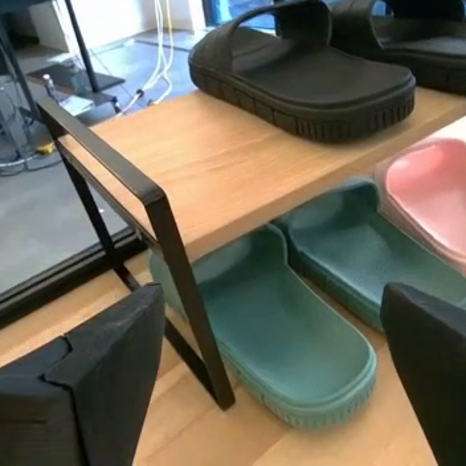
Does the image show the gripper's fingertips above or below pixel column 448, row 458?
In the image, the gripper's fingertips are above pixel column 448, row 458.
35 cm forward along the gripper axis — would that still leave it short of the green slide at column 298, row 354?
No.
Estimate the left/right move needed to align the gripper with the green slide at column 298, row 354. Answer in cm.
My estimate is 4.0 cm to the right.
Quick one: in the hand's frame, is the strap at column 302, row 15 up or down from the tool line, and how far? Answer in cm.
Move the gripper 10.5 cm up.
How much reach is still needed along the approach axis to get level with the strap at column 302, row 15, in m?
The strap at column 302, row 15 is 0.314 m ahead.
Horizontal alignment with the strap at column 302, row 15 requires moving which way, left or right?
It's right for the strap at column 302, row 15.
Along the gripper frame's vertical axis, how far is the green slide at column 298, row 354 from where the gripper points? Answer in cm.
It's 12.4 cm down in the gripper's frame.
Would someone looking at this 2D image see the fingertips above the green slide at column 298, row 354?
Yes.
